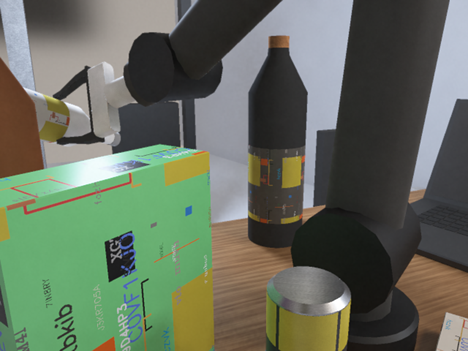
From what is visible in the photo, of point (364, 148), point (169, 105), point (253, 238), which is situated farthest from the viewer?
point (169, 105)

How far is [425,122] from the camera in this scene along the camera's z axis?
8.418 ft

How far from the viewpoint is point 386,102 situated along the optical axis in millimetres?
305

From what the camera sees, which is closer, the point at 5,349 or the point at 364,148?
the point at 5,349

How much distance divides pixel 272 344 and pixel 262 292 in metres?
0.236

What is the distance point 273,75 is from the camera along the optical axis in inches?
21.21

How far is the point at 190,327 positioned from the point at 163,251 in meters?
0.082

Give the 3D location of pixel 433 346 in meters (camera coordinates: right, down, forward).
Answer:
(0.198, 0.169, 0.382)

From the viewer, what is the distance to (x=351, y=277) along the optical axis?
33.8cm

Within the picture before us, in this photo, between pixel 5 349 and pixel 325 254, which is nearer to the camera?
pixel 5 349

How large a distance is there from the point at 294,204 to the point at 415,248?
224 mm

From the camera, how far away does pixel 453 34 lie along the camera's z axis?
2.343 metres

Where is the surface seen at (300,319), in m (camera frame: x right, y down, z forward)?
(0.039, 0.084, 0.225)

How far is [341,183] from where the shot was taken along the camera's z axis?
34.5 centimetres

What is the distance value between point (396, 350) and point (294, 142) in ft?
0.976

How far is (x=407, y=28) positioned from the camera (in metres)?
0.288

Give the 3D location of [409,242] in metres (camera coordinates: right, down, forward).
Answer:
(0.163, 0.062, 0.358)

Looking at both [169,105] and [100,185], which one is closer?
[100,185]

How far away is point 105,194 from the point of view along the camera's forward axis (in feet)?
0.750

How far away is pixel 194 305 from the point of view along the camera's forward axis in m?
0.317

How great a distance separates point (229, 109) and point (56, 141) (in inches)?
147.64

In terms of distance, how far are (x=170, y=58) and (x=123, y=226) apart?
323 mm

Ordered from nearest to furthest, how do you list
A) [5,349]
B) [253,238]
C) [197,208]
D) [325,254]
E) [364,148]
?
[5,349] < [197,208] < [364,148] < [325,254] < [253,238]
